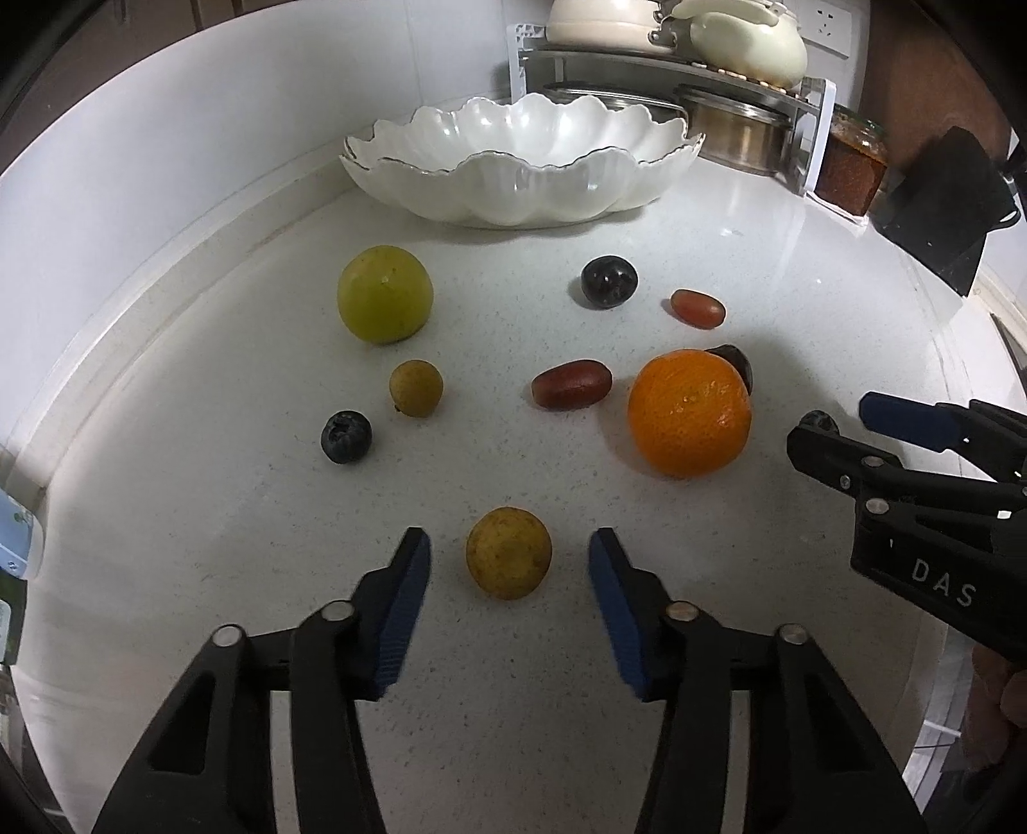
**Which has fewer pixel columns between it and the image's right edge: the green-yellow fruit at (386,294) or the reddish oval fruit at (572,383)?
(a) the reddish oval fruit (b) the green-yellow fruit**
a

**Sorting by position in the frame with the highest in the image listed first, which of the green-yellow fruit at (386,294) or the small yellow-brown fruit at (509,552) comes first?
(a) the green-yellow fruit (b) the small yellow-brown fruit**
a

**If a second camera were placed far out along the first camera's view direction, facing back at it, which object would it see as more distant, the small red tomato at (698,308) or the small yellow-brown fruit at (509,552)?
(a) the small red tomato (b) the small yellow-brown fruit**
b

**A point further along the ray from the small red tomato at (698,308) past the green-yellow fruit at (386,294) lies on which side of the green-yellow fruit at (386,294), right or left?
(a) left (b) right**
a

